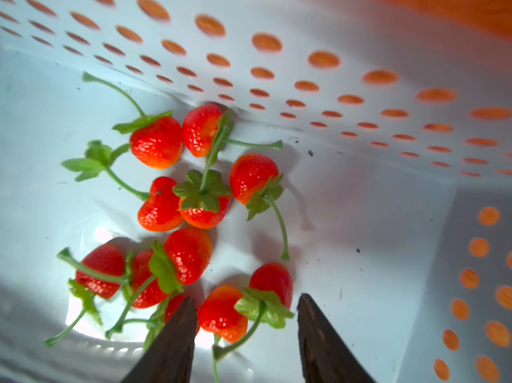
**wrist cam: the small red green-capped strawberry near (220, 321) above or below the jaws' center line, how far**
Down 23 mm.

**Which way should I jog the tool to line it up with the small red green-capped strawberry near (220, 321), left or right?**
Left.

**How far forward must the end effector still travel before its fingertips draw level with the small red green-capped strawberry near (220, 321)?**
10 mm.

